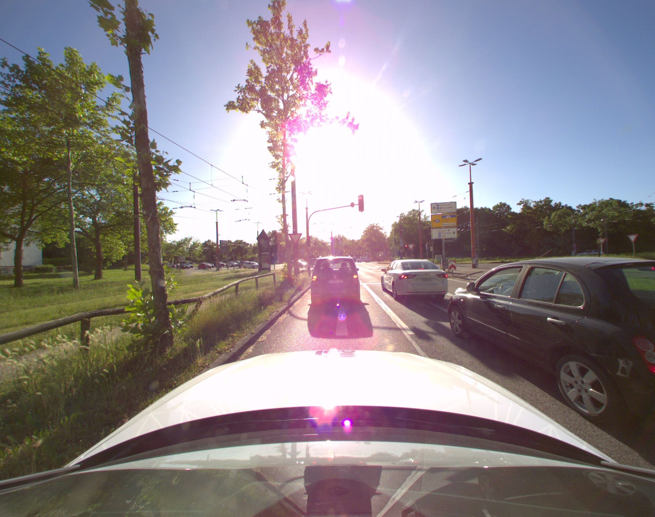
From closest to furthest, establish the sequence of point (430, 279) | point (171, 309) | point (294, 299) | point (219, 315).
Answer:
point (171, 309)
point (219, 315)
point (430, 279)
point (294, 299)

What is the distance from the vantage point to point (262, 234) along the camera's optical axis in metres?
30.5

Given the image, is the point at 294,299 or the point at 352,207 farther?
the point at 352,207

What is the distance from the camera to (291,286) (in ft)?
39.3

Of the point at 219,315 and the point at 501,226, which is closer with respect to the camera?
the point at 219,315

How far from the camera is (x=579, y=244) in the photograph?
55900 millimetres

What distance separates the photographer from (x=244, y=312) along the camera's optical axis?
6.22m

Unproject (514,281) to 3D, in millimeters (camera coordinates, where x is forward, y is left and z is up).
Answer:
(3362, -2496, -331)

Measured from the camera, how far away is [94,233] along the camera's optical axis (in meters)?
28.8

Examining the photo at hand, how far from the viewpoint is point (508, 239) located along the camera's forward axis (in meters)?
63.7

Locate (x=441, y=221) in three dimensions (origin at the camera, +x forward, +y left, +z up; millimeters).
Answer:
(22147, -9853, 3177)

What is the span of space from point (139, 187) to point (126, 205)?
1060 inches

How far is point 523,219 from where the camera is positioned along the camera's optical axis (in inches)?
2408

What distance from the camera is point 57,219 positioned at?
79.6 feet

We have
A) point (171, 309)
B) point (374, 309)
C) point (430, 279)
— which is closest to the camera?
point (171, 309)

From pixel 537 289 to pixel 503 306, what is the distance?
459mm

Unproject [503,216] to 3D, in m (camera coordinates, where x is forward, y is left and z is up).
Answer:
(60.09, -42.00, 9.70)

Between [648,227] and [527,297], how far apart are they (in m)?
79.7

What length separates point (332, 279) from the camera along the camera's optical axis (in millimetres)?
8182

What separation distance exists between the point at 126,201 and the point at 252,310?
25.4 meters

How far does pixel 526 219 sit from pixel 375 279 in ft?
210

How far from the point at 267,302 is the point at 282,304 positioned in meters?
0.46

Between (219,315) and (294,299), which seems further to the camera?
(294,299)
